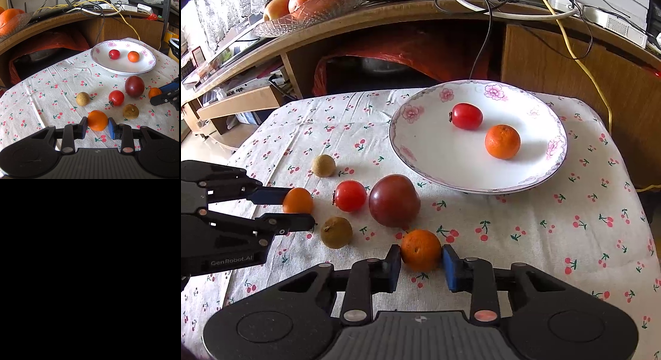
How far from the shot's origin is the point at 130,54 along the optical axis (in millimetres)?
247

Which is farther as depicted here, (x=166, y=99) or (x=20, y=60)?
(x=20, y=60)

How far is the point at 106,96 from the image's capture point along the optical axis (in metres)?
0.199

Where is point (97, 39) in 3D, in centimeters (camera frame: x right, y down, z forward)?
(2.8, -20.6, 38.9)

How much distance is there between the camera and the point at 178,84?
140mm

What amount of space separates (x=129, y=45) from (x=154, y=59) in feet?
0.352

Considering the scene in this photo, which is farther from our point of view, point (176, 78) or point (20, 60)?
point (20, 60)

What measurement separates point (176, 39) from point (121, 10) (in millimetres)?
502

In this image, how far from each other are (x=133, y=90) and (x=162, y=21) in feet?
1.975

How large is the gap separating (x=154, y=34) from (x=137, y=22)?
0.538ft

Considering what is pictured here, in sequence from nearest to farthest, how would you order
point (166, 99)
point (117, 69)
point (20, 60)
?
1. point (166, 99)
2. point (117, 69)
3. point (20, 60)

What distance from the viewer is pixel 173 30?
2.424 ft

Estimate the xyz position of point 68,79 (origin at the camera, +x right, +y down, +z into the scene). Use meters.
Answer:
(-0.050, -0.023, 0.237)

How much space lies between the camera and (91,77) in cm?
24.1

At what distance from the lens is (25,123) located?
16.5cm

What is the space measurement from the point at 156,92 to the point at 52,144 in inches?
7.48

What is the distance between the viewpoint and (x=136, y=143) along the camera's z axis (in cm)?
12.9

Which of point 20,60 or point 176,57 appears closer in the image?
point 20,60

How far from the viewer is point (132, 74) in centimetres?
20.1

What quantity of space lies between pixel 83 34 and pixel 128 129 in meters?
0.508

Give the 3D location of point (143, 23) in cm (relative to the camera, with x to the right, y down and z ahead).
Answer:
(24.1, -31.6, 35.5)

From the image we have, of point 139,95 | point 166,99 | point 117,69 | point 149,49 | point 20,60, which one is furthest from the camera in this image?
point 149,49

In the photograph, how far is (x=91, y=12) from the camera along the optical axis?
9.68 inches
